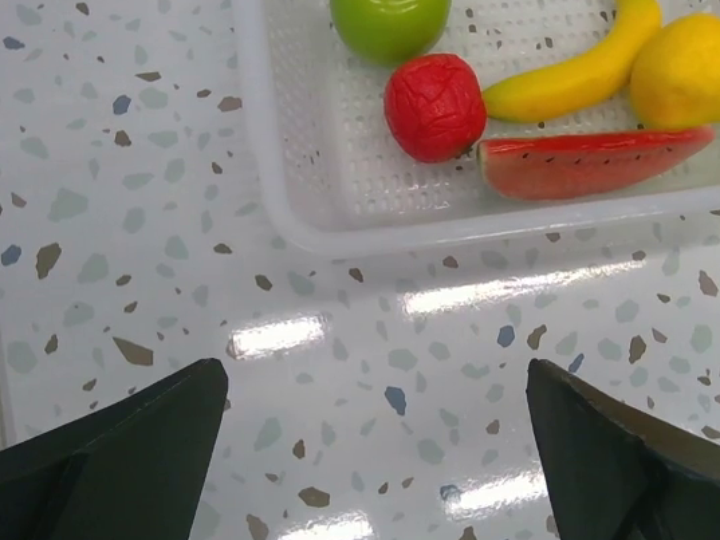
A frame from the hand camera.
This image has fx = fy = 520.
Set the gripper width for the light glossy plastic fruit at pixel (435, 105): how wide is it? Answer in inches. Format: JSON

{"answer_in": 2.5}

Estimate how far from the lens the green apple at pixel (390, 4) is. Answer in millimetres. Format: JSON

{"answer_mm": 322}

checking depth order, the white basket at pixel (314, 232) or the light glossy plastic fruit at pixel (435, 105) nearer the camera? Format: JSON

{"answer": "white basket"}

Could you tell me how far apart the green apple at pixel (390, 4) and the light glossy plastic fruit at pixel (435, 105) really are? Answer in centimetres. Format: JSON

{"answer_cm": 7.0}

